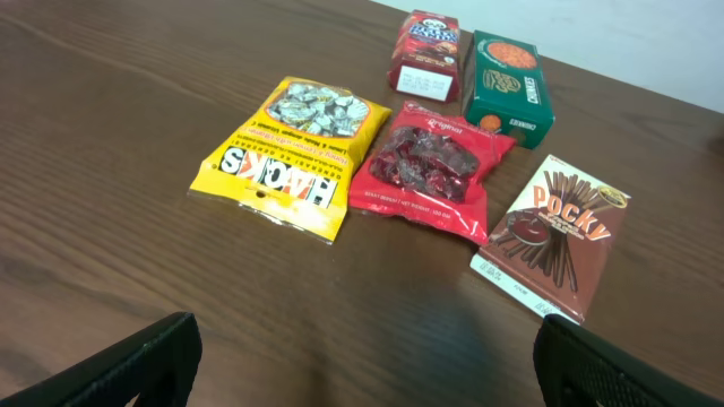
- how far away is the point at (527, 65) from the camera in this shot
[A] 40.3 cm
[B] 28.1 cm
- [A] 40.3 cm
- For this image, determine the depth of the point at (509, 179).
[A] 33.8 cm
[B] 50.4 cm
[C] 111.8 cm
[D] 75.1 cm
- [A] 33.8 cm
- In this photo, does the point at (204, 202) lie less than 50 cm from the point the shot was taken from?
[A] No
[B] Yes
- [B] Yes
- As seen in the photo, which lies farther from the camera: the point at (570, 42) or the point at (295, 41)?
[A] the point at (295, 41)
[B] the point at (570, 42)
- [B] the point at (570, 42)
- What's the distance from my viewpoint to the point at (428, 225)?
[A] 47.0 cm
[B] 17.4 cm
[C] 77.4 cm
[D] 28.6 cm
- [D] 28.6 cm
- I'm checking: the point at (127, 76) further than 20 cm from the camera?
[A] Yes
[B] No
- [A] Yes
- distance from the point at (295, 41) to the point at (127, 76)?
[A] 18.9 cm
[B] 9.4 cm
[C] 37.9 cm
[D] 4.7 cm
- [A] 18.9 cm
